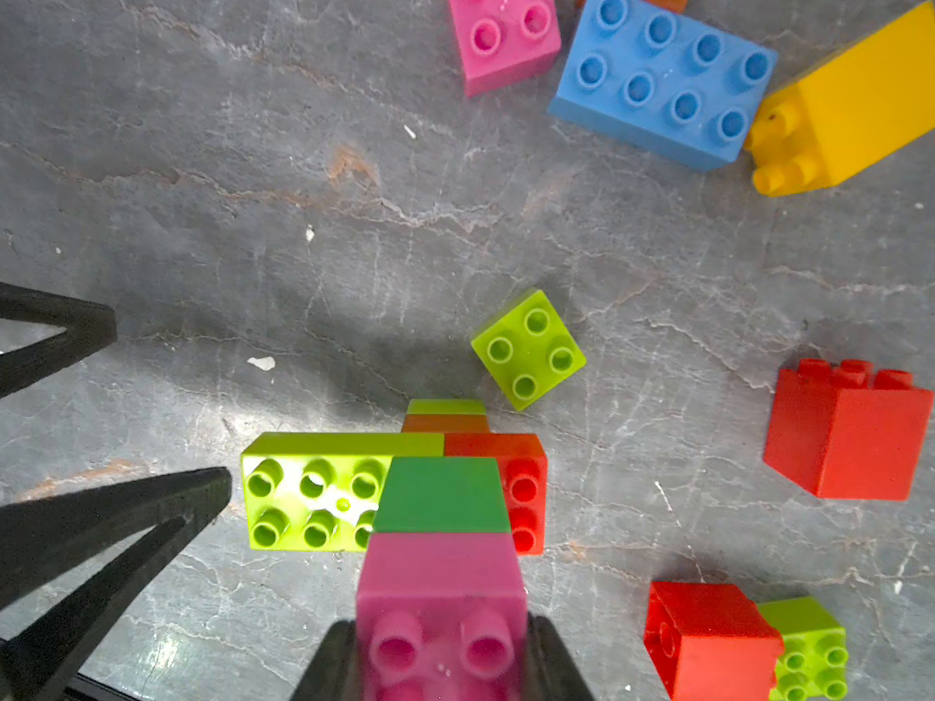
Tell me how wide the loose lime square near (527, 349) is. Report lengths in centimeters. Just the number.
3.1
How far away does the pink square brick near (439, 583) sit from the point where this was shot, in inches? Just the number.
3.4
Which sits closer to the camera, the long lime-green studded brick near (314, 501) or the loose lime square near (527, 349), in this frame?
long lime-green studded brick
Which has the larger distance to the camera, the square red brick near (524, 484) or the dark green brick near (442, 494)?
square red brick
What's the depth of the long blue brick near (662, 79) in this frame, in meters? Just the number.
0.148
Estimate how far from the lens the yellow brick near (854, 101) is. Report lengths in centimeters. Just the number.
13.6
